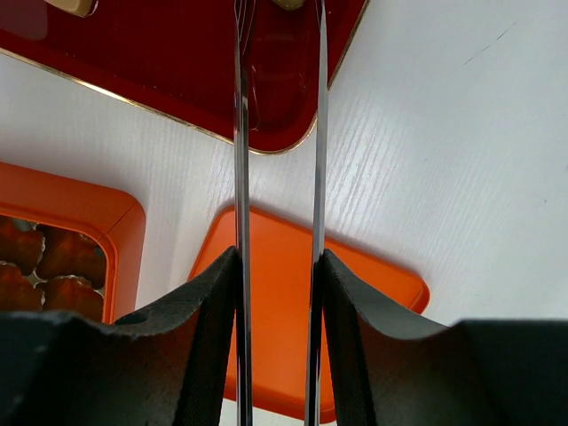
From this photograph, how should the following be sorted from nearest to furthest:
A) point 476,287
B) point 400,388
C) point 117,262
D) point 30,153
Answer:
point 400,388 < point 117,262 < point 30,153 < point 476,287

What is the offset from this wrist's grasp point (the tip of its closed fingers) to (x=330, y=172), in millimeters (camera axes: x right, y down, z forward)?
(35, -46, 95)

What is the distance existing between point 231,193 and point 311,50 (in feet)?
0.356

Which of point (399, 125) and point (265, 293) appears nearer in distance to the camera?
point (399, 125)

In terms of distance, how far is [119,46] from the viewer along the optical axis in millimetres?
208

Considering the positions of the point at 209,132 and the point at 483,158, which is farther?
the point at 483,158

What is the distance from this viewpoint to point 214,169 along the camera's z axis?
0.241 m

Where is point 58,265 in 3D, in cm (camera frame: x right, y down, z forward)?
(-14.8, 3.5, 22.4)

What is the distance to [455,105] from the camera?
228mm

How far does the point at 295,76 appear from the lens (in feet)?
0.717

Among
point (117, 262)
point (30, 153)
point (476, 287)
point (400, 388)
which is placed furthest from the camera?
point (476, 287)

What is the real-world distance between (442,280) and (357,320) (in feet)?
0.793

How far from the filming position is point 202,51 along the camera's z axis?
0.211m

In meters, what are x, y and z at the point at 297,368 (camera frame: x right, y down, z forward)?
(0.011, 0.145, 0.321)

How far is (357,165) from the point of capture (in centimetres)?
24.3

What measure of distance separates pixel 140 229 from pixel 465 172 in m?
0.236

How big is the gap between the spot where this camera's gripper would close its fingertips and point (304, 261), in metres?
0.125

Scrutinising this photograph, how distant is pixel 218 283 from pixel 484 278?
0.864 ft

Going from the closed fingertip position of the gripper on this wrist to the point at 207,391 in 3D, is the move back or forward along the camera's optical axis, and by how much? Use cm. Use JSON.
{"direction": "back", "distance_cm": 6.9}

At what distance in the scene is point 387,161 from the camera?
24.3cm

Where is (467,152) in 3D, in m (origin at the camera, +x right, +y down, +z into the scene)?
(0.127, -0.042, 0.242)

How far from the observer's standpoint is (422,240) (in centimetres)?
26.9

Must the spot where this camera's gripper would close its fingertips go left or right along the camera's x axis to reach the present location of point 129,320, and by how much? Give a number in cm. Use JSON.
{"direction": "left", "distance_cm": 2.9}

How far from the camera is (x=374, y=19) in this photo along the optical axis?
8.14 inches

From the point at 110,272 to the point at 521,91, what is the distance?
0.285 m

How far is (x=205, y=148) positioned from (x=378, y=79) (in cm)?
12.2
